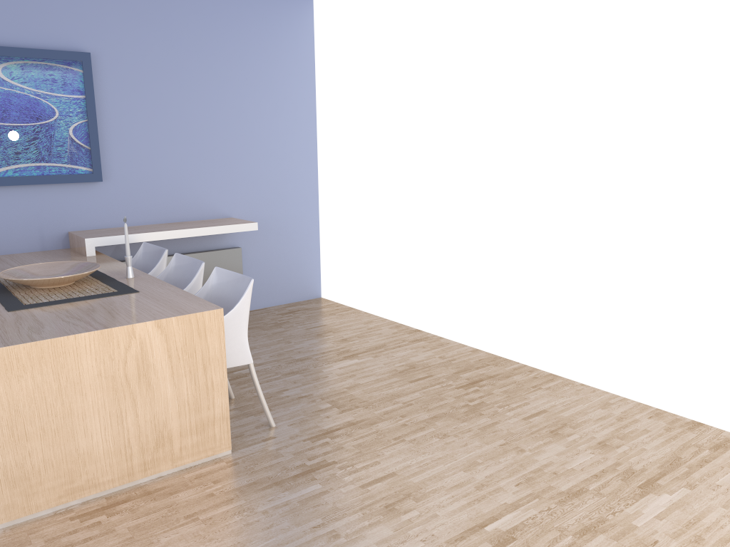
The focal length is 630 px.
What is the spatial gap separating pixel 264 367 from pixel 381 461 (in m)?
1.49

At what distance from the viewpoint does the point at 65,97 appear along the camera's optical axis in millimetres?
4395

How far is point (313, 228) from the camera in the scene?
19.3 feet

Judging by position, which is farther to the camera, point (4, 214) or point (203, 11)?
point (203, 11)

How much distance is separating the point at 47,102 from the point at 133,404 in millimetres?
2668

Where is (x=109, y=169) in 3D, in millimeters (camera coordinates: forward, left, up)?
(4712, 1905, 773)

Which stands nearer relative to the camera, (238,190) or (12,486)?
(12,486)

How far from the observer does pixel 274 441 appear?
3.14 metres

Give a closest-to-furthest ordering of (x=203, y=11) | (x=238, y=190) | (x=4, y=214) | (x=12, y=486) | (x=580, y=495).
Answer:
(x=12, y=486) → (x=580, y=495) → (x=4, y=214) → (x=203, y=11) → (x=238, y=190)

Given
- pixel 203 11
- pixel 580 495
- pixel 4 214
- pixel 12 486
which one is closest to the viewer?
pixel 12 486

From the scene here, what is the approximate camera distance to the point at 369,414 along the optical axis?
343 cm

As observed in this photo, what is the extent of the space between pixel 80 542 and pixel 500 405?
2.18 metres

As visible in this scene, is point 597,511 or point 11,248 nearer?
point 597,511

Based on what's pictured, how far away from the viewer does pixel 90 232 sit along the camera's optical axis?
14.9 feet

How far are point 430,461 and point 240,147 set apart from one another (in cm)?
337

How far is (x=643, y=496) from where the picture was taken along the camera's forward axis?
2612 mm

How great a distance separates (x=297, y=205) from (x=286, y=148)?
0.52 meters

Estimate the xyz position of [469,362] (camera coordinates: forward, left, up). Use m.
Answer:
(4.22, -0.70, -0.60)

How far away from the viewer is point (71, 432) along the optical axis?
255 cm

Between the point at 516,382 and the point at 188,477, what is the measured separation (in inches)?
79.9

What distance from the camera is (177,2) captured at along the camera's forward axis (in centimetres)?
482

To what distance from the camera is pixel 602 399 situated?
3.60 meters

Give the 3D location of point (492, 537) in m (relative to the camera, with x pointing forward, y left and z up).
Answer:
(2.36, -0.47, -0.98)
